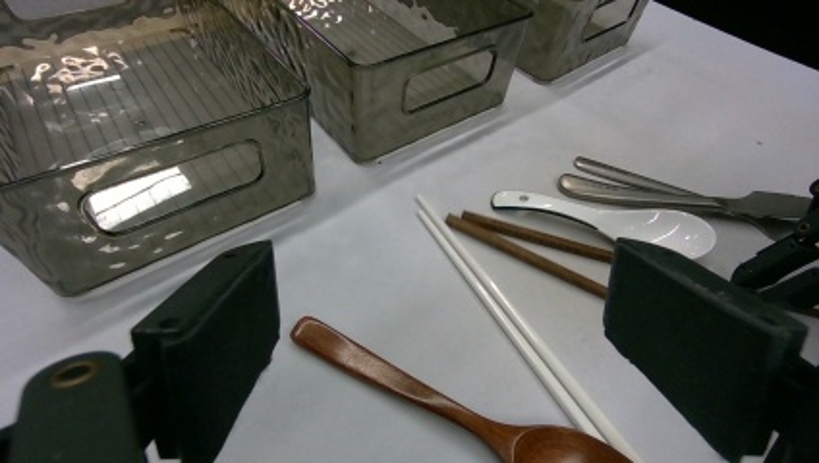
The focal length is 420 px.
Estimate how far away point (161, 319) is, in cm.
6.5
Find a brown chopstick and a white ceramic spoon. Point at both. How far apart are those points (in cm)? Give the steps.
Brown chopstick: pixel (485, 236), depth ≈ 26.4 cm
White ceramic spoon: pixel (673, 228), depth ≈ 26.5 cm
Difference across the image ≈ 12.0 cm
Depth difference = 26.5 − 26.4 = 0.1 cm
Total distance = √(difference across the image² + depth difference²) = √(12.0² + 0.1²) = 12.0 cm
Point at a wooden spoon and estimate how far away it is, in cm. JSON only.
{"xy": [524, 444], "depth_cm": 18.3}
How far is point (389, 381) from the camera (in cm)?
20.1
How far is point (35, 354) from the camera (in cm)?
19.9
